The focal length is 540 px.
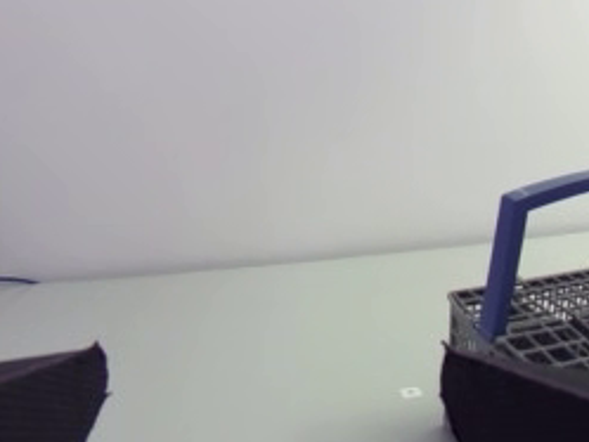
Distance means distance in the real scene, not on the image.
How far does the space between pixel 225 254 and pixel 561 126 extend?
597 millimetres

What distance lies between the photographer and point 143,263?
2.624ft

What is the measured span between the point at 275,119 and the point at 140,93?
198 millimetres

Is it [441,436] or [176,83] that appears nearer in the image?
[441,436]

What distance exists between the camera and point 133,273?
803 millimetres

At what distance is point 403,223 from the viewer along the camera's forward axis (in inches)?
32.75

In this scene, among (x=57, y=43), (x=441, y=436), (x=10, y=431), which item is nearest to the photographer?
(x=10, y=431)

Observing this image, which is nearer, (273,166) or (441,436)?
(441,436)

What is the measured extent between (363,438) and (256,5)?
583mm

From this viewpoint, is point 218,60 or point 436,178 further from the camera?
point 436,178

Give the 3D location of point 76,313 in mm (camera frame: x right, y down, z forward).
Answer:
(-289, 123, 665)

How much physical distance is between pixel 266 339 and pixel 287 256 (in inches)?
9.91

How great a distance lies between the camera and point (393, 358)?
1.724 feet

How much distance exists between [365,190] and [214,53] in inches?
11.93

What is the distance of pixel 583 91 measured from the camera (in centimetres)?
80.9

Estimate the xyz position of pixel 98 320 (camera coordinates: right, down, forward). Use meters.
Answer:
(-0.249, 0.126, 0.642)

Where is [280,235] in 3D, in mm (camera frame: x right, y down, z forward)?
(-21, 22, 813)

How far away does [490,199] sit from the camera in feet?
2.76

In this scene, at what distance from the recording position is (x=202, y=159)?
76.8 cm

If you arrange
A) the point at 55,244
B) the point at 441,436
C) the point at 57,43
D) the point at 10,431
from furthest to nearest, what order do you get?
the point at 55,244 → the point at 57,43 → the point at 441,436 → the point at 10,431

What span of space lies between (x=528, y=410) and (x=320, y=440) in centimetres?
35.9

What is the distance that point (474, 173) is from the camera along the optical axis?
0.82 m

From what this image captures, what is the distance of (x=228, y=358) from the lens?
1.793 feet
